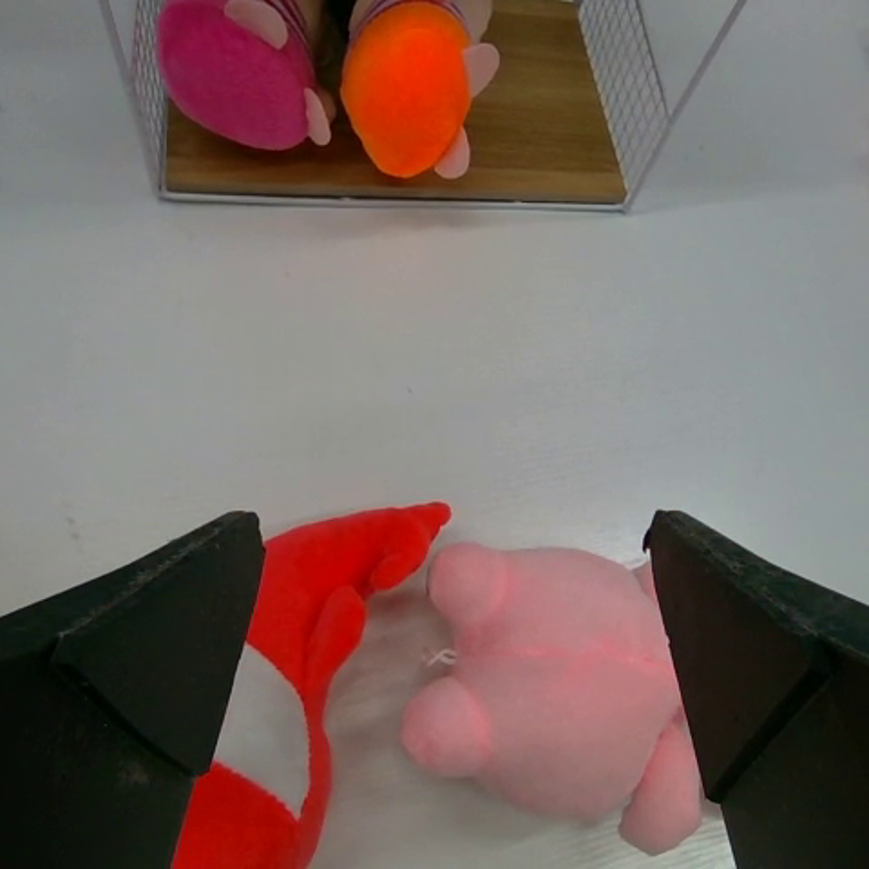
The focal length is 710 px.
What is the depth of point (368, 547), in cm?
30.0
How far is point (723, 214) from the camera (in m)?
0.501
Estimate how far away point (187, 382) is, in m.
0.373
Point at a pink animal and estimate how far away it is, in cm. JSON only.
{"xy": [238, 71], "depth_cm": 34.3}
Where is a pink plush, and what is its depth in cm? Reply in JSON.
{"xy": [556, 710], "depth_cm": 27.3}
